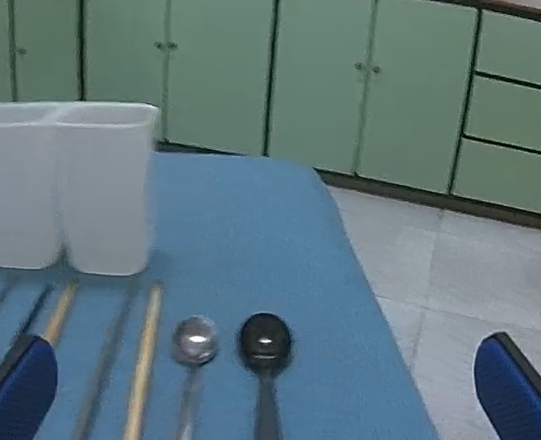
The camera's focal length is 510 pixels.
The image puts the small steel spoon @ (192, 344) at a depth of 310 mm.
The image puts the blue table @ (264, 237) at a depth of 462 mm.
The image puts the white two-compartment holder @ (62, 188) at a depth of 356 mm.
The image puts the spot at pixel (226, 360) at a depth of 311 mm.
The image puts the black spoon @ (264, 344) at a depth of 310 mm.
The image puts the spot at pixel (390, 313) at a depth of 1231 mm.
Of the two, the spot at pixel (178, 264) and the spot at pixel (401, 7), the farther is the spot at pixel (401, 7).
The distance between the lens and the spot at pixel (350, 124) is 1824 mm.
